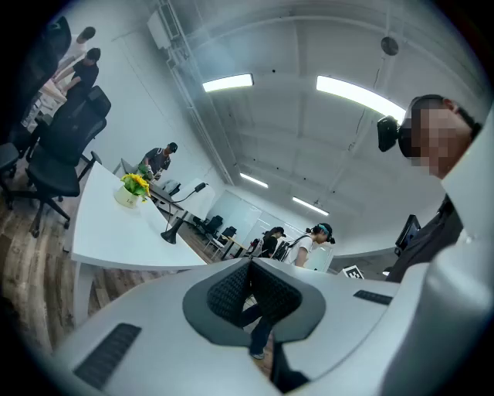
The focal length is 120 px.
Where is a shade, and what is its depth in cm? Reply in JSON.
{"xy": [197, 204], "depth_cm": 56.2}
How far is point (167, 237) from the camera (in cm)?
52.2
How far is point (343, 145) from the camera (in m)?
2.170
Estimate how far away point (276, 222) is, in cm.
461.0
